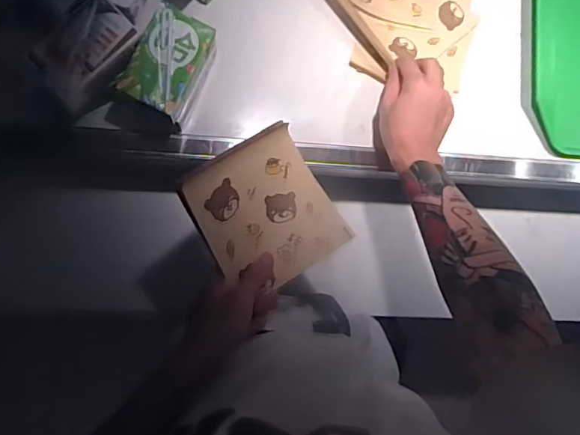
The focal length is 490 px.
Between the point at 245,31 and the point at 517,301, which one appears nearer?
the point at 517,301

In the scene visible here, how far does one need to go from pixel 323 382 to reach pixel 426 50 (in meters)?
0.44

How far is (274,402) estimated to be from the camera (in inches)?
16.00

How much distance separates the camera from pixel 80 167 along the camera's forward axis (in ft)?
2.17

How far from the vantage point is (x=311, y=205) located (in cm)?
51.2

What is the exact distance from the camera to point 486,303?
41.7cm

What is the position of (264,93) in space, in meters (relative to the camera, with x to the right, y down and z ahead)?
(-0.033, -0.159, 0.626)

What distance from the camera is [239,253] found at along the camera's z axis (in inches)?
18.45

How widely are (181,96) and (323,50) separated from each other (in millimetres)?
216

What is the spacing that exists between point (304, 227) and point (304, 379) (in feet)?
0.49

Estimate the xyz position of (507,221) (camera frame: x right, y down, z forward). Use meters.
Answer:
(0.339, 0.006, 0.778)

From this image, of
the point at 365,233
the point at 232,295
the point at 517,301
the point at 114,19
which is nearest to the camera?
the point at 517,301

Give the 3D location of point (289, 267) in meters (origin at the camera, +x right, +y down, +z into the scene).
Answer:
(-0.001, 0.050, 0.489)

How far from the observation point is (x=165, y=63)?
0.51m

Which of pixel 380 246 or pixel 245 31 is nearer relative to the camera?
pixel 245 31

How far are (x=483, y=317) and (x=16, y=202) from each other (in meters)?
0.55

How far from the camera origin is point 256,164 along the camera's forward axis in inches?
19.16

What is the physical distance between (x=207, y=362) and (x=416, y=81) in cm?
36.4

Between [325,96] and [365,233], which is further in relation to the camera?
[365,233]

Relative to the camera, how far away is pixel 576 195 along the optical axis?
0.77 metres

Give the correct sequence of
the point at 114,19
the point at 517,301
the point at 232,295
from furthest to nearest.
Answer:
the point at 114,19
the point at 232,295
the point at 517,301

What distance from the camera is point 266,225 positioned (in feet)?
1.61

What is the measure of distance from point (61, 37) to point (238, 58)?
0.21 metres
